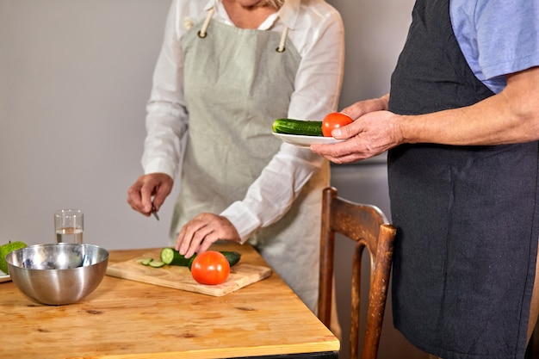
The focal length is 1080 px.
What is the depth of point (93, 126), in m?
3.28
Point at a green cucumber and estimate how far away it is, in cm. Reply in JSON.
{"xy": [188, 262], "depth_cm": 242.8}
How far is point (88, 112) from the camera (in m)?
3.27
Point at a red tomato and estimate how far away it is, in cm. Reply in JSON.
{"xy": [210, 268], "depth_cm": 225.4}
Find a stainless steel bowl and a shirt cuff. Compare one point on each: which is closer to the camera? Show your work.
Stainless steel bowl: at (58, 271), depth ≈ 208.8 cm
Shirt cuff: at (242, 219), depth ≈ 254.8 cm
Comparison: 208.8 < 254.8
Answer: stainless steel bowl
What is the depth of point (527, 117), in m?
1.95
